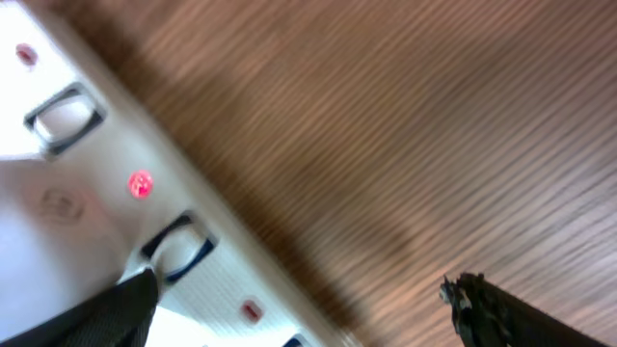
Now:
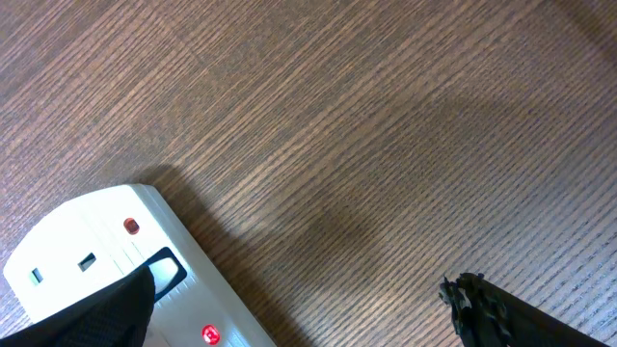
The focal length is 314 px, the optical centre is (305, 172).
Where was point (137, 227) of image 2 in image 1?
[35, 57]
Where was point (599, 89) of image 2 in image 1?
out of view
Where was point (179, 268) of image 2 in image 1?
[98, 108]
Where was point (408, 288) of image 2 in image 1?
[378, 139]
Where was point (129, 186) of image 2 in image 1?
[19, 3]
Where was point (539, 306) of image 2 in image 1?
[525, 155]
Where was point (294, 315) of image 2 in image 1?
[246, 173]
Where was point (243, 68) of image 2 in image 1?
out of view
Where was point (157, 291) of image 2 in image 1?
[70, 134]
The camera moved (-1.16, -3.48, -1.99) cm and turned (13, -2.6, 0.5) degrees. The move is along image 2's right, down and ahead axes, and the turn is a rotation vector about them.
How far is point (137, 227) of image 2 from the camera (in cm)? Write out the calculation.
Match in image 1: (35, 57)
Lens distortion: small
With the camera's turn undone = (35, 57) rotated by (-13, 2.6, -0.5) degrees = (71, 137)
Disparity in y = 137 − 227 = -90 px
Pixels from centre = 137 − 172 = -35 px
Depth = (focal length × move down − pixels from centre × move ahead) ÷ disparity = (314 × (-3.48) − (-35) × (-1.99)) ÷ (-90) = (-1092.72 − 69.65) ÷ (-90) = -1162.37 ÷ (-90) = 12.9 cm
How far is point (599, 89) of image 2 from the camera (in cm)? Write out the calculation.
Match in image 1: out of view, so can't triangulate
Depth by eye ≈ 12.3 cm
